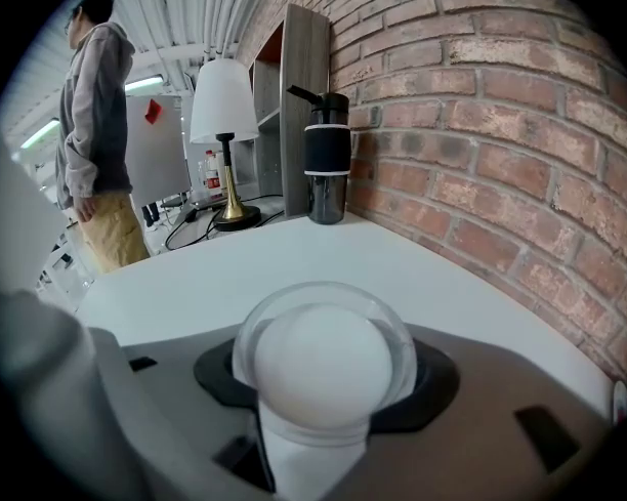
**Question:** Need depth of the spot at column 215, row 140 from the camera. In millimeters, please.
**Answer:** That's 289 millimeters.

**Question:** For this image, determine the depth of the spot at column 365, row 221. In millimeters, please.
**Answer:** The depth is 340 millimeters.

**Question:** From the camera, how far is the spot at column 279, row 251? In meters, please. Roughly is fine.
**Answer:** I'd say 0.24 meters.

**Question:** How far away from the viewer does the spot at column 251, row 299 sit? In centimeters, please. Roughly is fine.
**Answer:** 16 centimeters or so.

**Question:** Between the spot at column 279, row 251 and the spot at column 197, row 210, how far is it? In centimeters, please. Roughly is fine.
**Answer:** I'd say 44 centimeters.

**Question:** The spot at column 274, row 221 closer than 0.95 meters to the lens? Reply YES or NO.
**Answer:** YES

